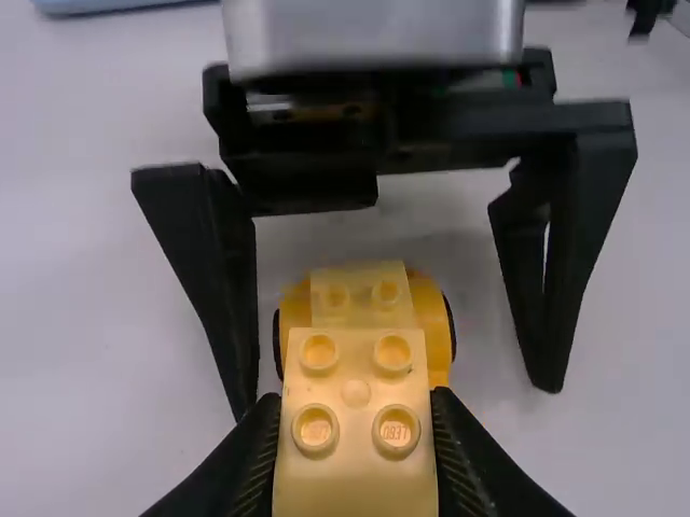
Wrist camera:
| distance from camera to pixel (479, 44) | 7.6 centimeters. |
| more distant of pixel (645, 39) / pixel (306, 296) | Pixel (645, 39). |
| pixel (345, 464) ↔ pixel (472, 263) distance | 12.5 centimeters. |
